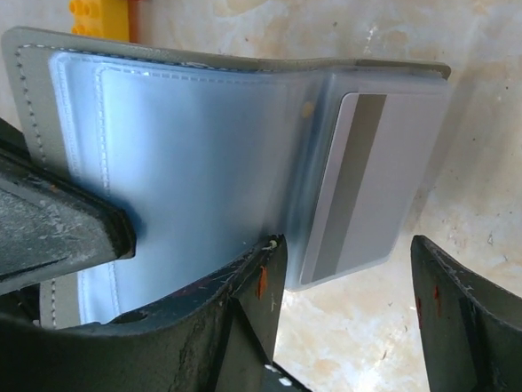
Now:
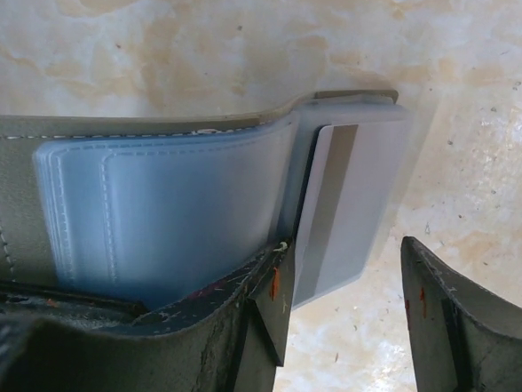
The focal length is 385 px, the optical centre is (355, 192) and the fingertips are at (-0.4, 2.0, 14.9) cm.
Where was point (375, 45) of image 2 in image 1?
[453, 40]
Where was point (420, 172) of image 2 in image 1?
[488, 176]
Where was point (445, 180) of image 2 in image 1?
[515, 188]
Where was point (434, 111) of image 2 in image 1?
[509, 112]
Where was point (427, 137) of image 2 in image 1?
[499, 139]
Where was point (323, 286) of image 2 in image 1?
[345, 265]
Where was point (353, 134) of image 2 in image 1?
[381, 106]
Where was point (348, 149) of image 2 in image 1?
[374, 123]
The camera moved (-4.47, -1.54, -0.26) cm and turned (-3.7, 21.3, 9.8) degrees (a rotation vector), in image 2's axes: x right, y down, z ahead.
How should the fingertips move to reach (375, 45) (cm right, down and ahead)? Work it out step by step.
In image 1: (453, 40)
Lens distortion: small
Corrected for the turn = (453, 40) rotated by (3.7, -21.3, -9.8) degrees = (279, 10)
Shift in x = 279 - 375 = -96 px
Pixels from centre = 279 - 355 = -76 px
Depth = (focal length * move right - pixels from centre * move ahead) / shift = (385 * (-4.47) - (-76) * (-0.26)) / (-96) = (-1720.95 - 19.76) / (-96) = -1740.71 / (-96) = 18.1 cm
Right of the camera = (x - centre x) * depth / focal length = (375 - 355) * 18.1 / 385 = 0.9 cm
Down from the camera = (y - centre y) * depth / focal length = (45 - 192) * 18.1 / 385 = -6.9 cm
From the fingertips = (right, down, depth) - fingertips = (0.9, -6.9, 18.1) - (-0.4, 2.0, 14.9) = (1.3, -8.9, 3.2) cm
Between the fingers? no
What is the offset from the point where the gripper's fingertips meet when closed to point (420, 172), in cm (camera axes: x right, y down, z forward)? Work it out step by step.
In image 1: (488, 176)
Lens distortion: small
Corrected for the turn = (488, 176) rotated by (3.7, -21.3, -9.8) degrees = (334, 143)
Shift in x = 334 - 420 = -86 px
Pixels from centre = 334 - 355 = -21 px
Depth = (focal length * move right - pixels from centre * move ahead) / shift = (385 * (-4.47) - (-21) * (-0.26)) / (-86) = (-1720.95 - 5.46) / (-86) = -1726.41 / (-86) = 20.1 cm
Right of the camera = (x - centre x) * depth / focal length = (420 - 355) * 20.1 / 385 = 3.4 cm
Down from the camera = (y - centre y) * depth / focal length = (172 - 192) * 20.1 / 385 = -1.0 cm
From the fingertips = (right, down, depth) - fingertips = (3.4, -1.0, 20.1) - (-0.4, 2.0, 14.9) = (3.8, -3.0, 5.2) cm
Between the fingers? no
